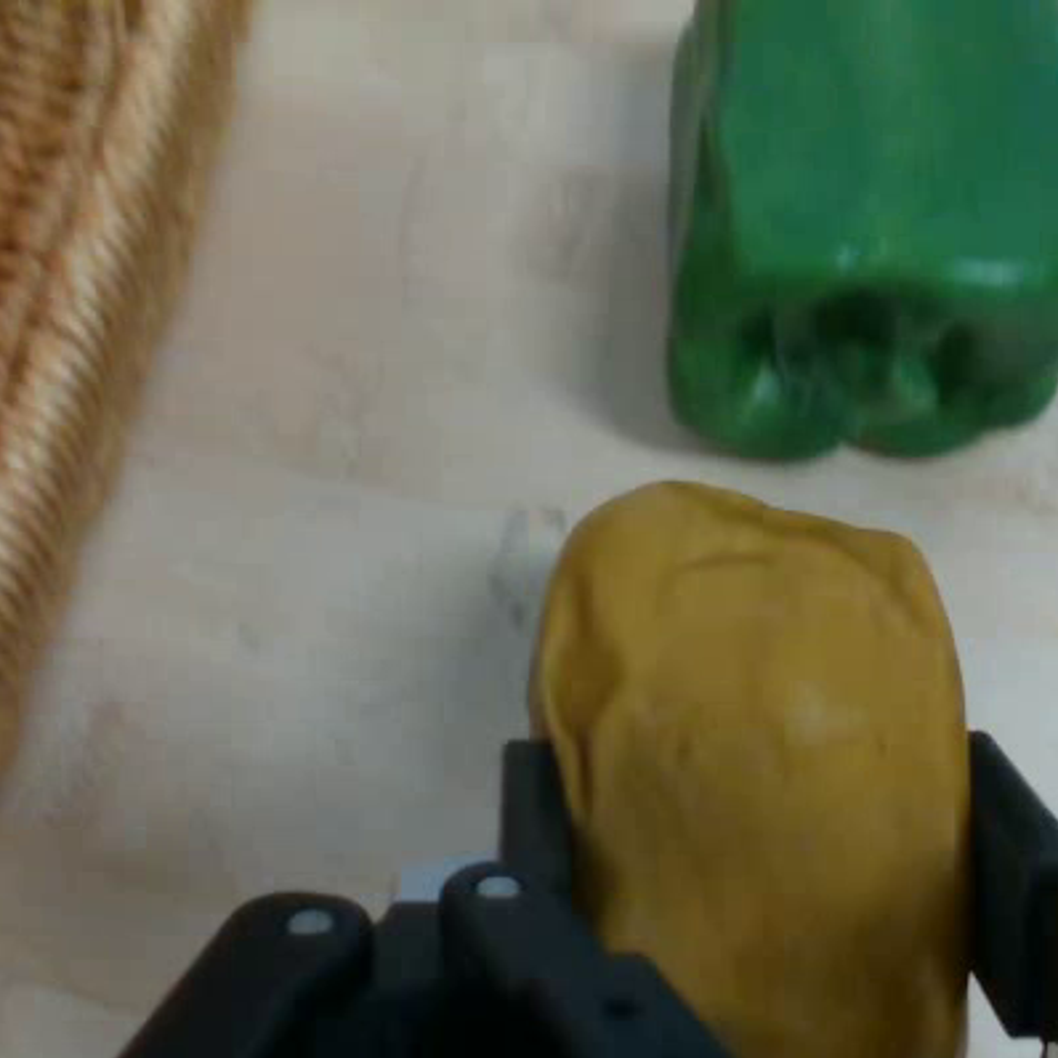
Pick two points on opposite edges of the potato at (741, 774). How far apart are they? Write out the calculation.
Physical span ~ 4.5 cm
Edge pixels: (562, 774), (968, 774)
Span in pixels = 968 - 562 = 406 px
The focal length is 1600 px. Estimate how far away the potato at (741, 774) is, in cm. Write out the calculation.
Depth = focal length * physical span / span in pixels = 1600 * 4.5 / 406 = 17.7 cm
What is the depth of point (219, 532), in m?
0.285
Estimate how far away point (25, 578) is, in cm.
24.2
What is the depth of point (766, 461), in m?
0.284
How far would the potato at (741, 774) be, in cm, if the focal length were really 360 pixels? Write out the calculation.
Depth = focal length * physical span / span in pixels = 360 * 4.5 / 406 = 4.0 cm
